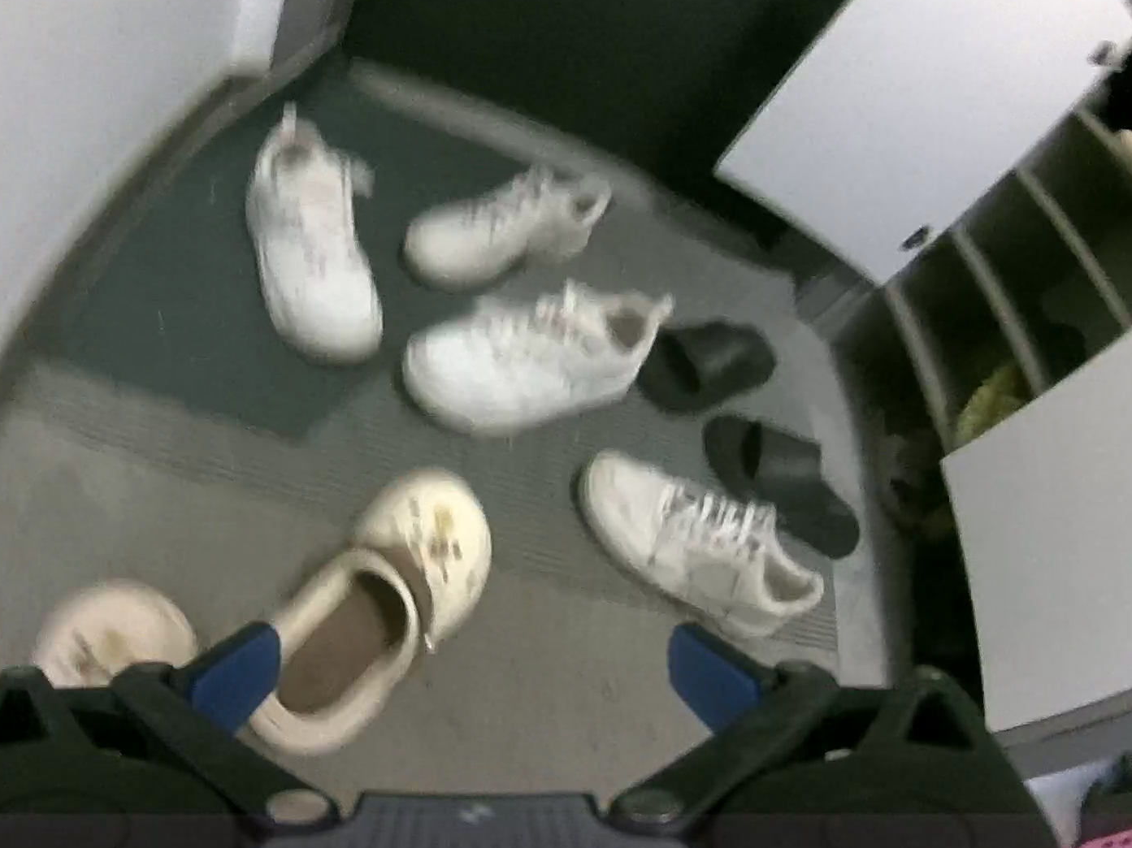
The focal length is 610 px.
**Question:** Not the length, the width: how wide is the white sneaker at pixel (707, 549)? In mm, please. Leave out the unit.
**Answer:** 112

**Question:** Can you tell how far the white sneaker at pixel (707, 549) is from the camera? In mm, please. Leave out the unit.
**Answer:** 554

